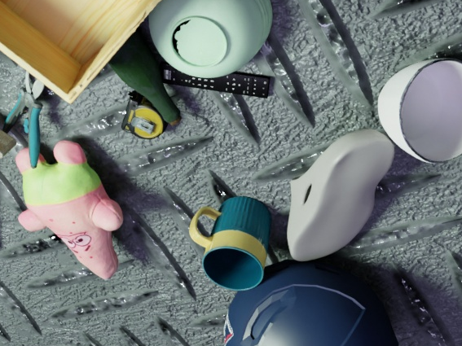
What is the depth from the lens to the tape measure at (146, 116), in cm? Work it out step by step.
Opposite edges: (126, 108), (165, 129)
Real size parallel to the image plane ~ 5.9 cm
Size in the image = sqrt((165 - 126)**2 + (129 - 108)**2) = 44 px
Focal length ~ 750 px
Distance from the camera = focal length * real size / size in the image = 750 * 5.9 / 44 = 100.6 cm
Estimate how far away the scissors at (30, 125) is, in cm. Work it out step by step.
Opposite edges: (37, 80), (31, 166)
Real size parallel to the image plane ~ 12.2 cm
Size in the image = sqrt((37 - 31)**2 + (166 - 80)**2) = 86 px
Distance from the camera = focal length * real size / size in the image = 750 * 12.2 / 86 = 106.4 cm
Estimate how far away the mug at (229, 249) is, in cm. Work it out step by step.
Opposite edges: (236, 196), (236, 291)
Real size parallel to the image plane ~ 13.2 cm
Size in the image = 291 - 196 = 95 px
Distance from the camera = focal length * real size / size in the image = 750 * 13.2 / 95 = 104.2 cm
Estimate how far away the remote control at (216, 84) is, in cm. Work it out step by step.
Opposite edges: (160, 71), (271, 87)
Real size parallel to the image plane ~ 14.2 cm
Size in the image = sqrt((271 - 160)**2 + (87 - 71)**2) = 112 px
Distance from the camera = focal length * real size / size in the image = 750 * 14.2 / 112 = 95.1 cm
